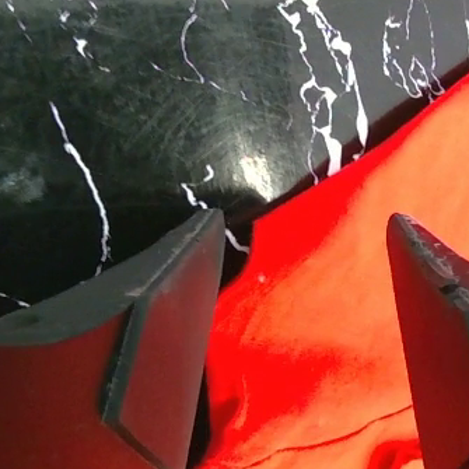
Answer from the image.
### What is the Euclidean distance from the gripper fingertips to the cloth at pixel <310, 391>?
~55 mm

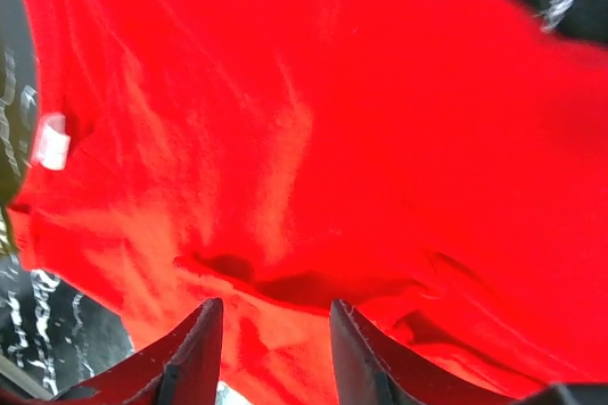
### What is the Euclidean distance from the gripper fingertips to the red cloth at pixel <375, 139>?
~75 mm

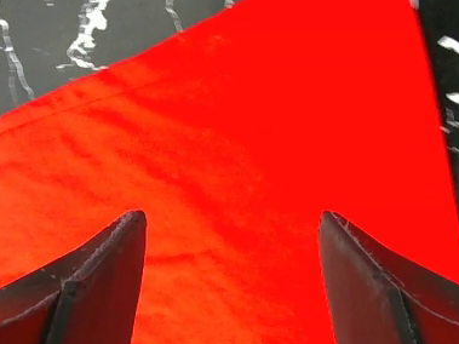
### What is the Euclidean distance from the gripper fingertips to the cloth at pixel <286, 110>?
~94 mm

